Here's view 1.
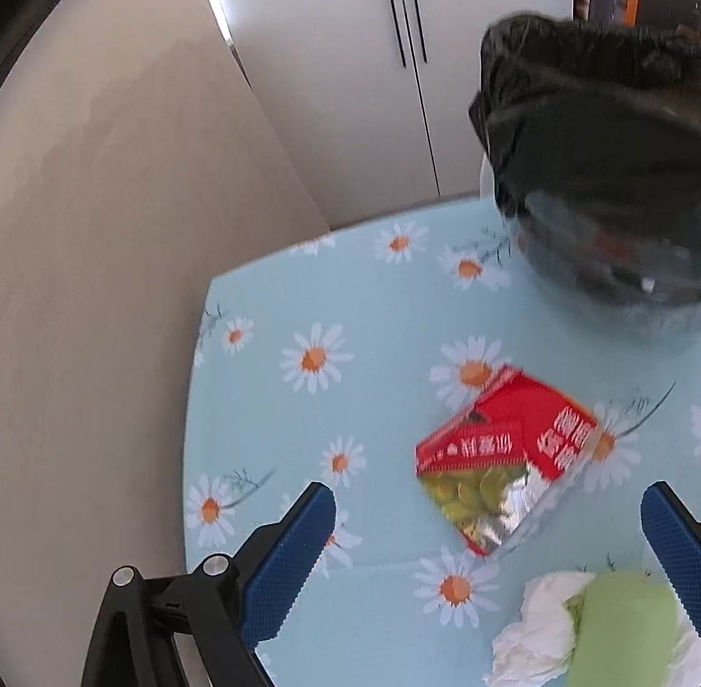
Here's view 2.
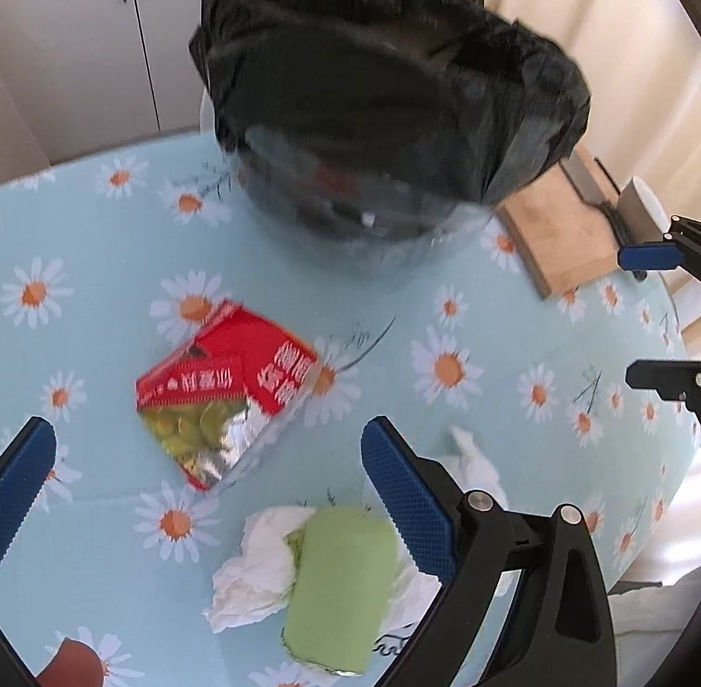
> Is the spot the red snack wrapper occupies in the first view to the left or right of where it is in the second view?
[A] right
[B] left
[A]
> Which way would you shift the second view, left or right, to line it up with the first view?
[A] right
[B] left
[A]
